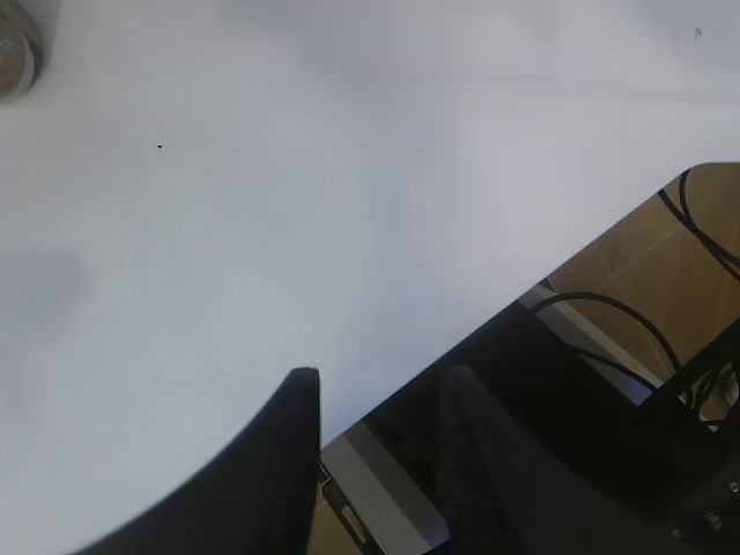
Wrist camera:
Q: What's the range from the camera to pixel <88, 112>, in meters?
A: 0.299 meters
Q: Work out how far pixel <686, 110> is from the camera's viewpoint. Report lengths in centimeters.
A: 38.1 centimeters
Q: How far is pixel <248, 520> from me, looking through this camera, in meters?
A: 0.068 meters
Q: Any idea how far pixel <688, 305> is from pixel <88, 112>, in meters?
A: 1.429 meters
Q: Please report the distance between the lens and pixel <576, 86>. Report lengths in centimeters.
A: 36.1 centimeters
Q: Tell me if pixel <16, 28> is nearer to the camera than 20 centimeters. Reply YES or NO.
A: NO
